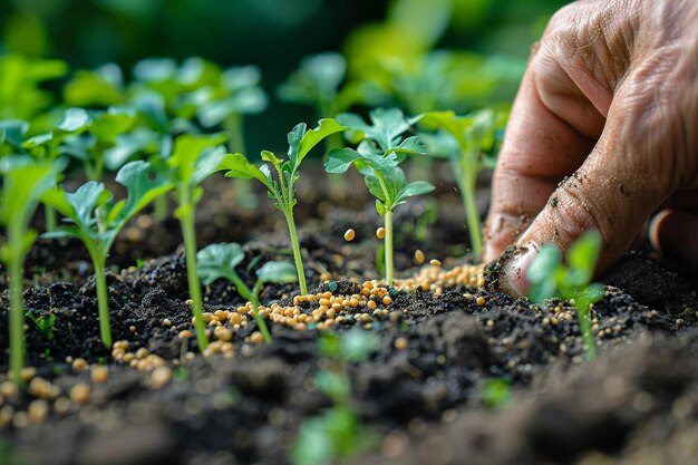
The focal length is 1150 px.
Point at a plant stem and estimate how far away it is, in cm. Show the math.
Location: (191, 260)
Edges: (184, 182), (202, 349)
Size in pixels = sqrt((202 - 184)**2 + (349 - 182)**2) = 168 px
True size ~ 4.5 cm
Distance from the camera = focal length * true size / size in pixels = 1150 * 4.5 / 168 = 30.8 cm
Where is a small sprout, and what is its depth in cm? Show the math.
Location: (104, 221)
Edges: (104, 344), (124, 165)
Size in pixels = sqrt((124 - 104)**2 + (344 - 165)**2) = 180 px
True size ~ 5.1 cm
Distance from the camera = focal length * true size / size in pixels = 1150 * 5.1 / 180 = 32.6 cm
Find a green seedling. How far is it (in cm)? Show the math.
Location: (187, 196)
Edges: (194, 136), (201, 350)
Size in pixels = sqrt((201 - 194)**2 + (350 - 136)**2) = 214 px
True size ~ 5.8 cm
Distance from the camera = focal length * true size / size in pixels = 1150 * 5.8 / 214 = 31.2 cm
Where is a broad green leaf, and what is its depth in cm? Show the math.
Location: (141, 186)
Edges: (122, 222), (151, 165)
Size in pixels = sqrt((151 - 122)**2 + (222 - 165)**2) = 64 px
True size ~ 1.8 cm
Distance from the camera = focal length * true size / size in pixels = 1150 * 1.8 / 64 = 32.3 cm
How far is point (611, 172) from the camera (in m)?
0.33
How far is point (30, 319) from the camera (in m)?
0.33
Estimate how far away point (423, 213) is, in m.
0.47
